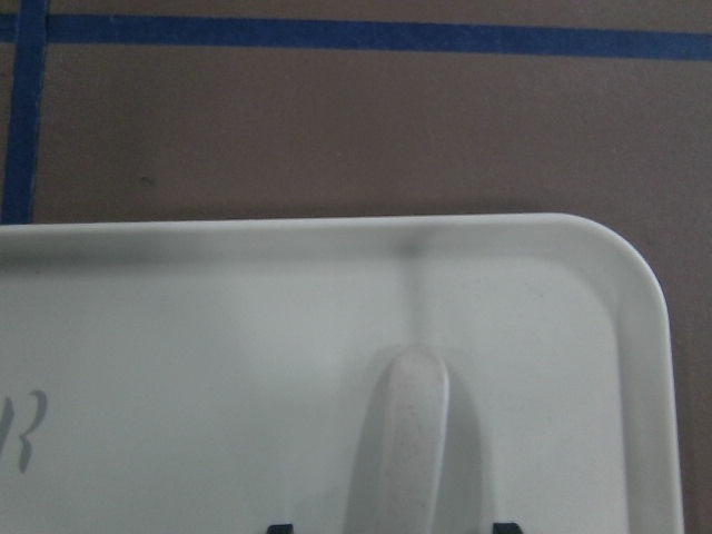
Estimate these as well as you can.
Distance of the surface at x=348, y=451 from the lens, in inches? Somewhere near 6.2 in.
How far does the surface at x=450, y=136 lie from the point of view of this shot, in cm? About 16.9 cm.
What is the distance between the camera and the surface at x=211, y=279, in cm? Somewhere near 16.1 cm.
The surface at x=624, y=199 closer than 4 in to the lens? No
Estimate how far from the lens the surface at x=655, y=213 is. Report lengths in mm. It's 169 mm away.
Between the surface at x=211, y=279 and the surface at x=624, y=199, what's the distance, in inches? It's about 5.3 in.
